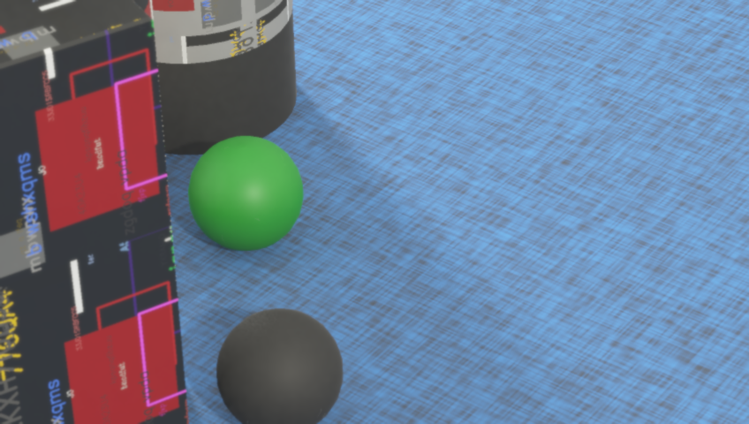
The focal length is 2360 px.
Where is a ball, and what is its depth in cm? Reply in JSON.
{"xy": [245, 193], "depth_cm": 79.7}
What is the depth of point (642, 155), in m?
0.86
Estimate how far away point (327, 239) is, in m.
0.83
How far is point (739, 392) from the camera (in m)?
0.76
